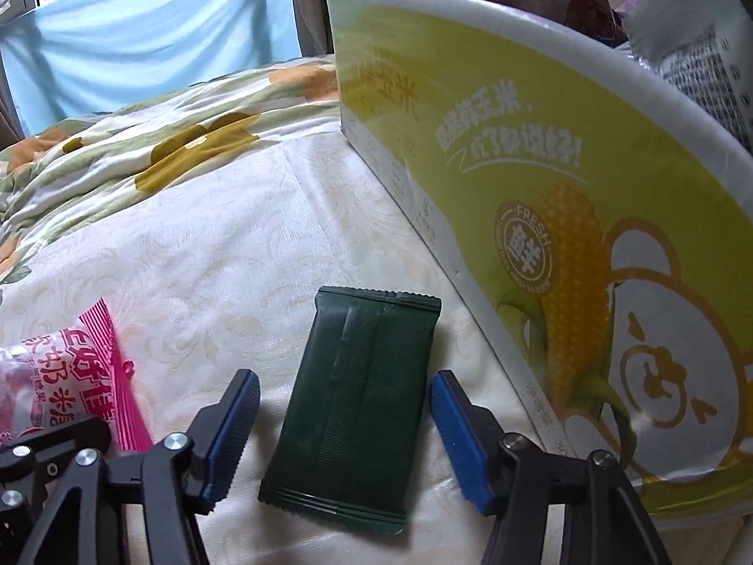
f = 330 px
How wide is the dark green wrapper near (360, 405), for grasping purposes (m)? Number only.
0.048
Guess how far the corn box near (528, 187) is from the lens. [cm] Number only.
7.6
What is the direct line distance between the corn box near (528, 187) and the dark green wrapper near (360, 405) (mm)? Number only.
89
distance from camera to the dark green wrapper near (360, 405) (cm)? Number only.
11.0
